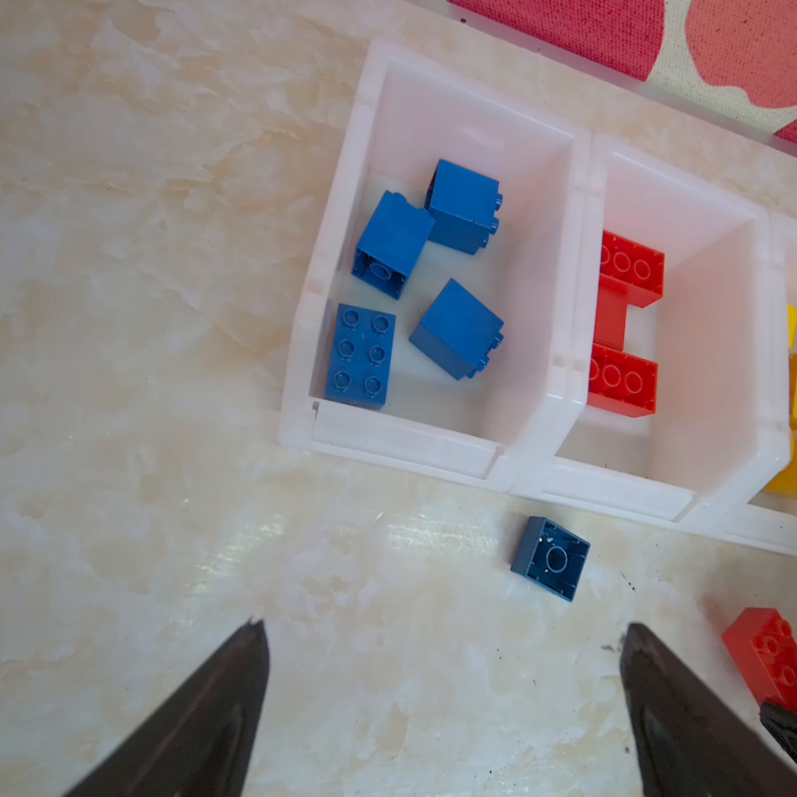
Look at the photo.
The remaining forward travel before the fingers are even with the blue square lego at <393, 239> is 18.7 cm.
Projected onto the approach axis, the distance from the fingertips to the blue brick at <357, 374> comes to 14.9 cm.
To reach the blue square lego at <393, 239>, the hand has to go left.
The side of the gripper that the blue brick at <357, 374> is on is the left.
